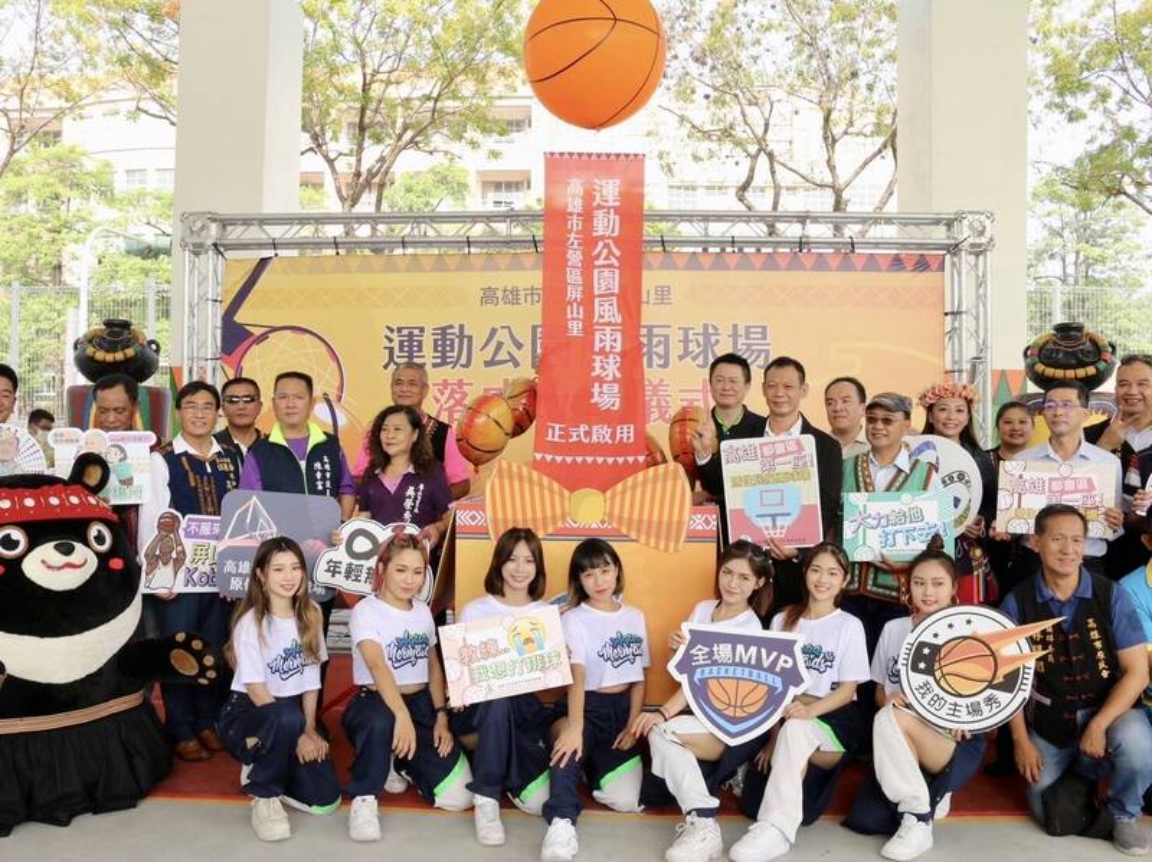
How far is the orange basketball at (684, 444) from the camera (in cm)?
426.2
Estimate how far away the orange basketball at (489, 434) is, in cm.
450.4
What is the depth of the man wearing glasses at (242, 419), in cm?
416.4
